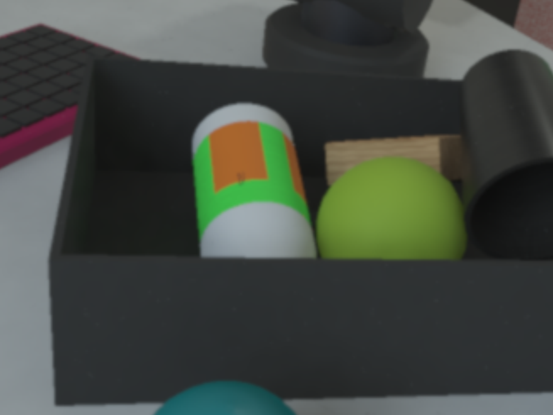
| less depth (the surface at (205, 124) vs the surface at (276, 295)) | surface at (276, 295) |
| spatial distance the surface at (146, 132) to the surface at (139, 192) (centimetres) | 3.6 |
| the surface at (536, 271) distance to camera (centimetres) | 36.3 |
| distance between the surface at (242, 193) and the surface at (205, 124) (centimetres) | 6.9 |
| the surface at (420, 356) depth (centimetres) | 38.1 |
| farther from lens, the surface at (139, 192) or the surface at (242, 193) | surface at (139, 192) |
